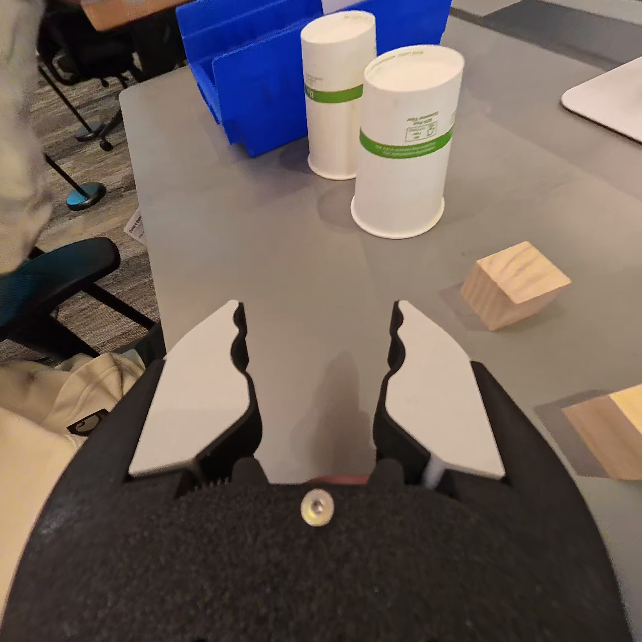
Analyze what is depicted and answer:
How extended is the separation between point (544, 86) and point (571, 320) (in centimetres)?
33.0

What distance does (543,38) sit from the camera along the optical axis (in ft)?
1.25

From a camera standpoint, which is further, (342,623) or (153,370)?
(153,370)

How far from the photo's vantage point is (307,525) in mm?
47

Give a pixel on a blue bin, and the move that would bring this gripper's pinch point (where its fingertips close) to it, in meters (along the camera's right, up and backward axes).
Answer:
[257,69], offset (-0.063, 0.242, -0.126)

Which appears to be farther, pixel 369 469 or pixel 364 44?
pixel 364 44

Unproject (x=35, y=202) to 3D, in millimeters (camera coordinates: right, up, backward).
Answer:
(-289, 120, -273)

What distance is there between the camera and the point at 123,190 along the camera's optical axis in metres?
1.70

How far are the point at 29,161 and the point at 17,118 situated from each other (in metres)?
0.03

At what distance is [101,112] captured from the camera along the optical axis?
230.3 centimetres

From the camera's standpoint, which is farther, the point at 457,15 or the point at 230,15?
the point at 457,15

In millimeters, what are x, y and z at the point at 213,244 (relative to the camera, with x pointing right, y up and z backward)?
(-113, 80, -283)

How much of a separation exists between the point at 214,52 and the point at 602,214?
52.3cm

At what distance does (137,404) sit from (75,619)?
1.70 inches

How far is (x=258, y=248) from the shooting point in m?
0.27

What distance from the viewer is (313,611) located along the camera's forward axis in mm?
38

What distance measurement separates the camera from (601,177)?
0.25m

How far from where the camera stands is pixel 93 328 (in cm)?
121.7
